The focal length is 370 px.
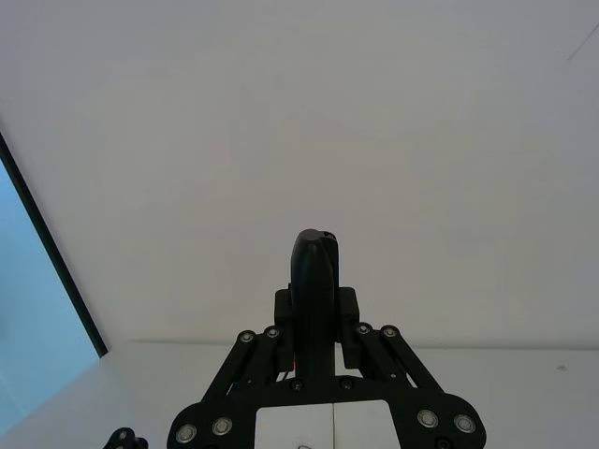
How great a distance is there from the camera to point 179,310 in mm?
652

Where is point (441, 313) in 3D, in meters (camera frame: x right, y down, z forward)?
(0.197, 0.126, 0.516)

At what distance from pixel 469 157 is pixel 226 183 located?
321 millimetres

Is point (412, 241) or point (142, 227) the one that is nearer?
point (412, 241)

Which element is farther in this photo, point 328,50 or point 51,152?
point 51,152

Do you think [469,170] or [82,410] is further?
[82,410]

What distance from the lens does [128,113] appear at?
0.523m

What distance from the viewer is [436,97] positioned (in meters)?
0.417

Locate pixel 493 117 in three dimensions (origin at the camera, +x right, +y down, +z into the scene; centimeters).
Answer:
(21.5, -12.0, 40.8)

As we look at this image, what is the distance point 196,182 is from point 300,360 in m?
0.429

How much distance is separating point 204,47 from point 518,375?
55.5 cm

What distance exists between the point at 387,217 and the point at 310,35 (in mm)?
242

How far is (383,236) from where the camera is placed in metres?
0.495

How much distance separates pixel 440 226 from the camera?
1.539ft

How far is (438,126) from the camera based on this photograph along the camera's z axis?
0.427 m

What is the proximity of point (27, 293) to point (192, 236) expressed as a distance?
1.777 ft

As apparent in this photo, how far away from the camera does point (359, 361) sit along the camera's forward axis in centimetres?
14.3

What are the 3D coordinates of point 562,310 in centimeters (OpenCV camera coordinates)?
(33.6, 11.0, 46.8)

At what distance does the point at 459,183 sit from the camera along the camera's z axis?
1.453 feet

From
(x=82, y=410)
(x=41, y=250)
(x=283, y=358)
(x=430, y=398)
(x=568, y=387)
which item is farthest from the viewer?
(x=41, y=250)

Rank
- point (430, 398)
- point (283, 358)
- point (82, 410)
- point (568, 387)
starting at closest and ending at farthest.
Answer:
point (430, 398) < point (283, 358) < point (568, 387) < point (82, 410)

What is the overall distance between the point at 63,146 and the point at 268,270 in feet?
1.241

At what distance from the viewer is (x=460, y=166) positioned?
435 millimetres
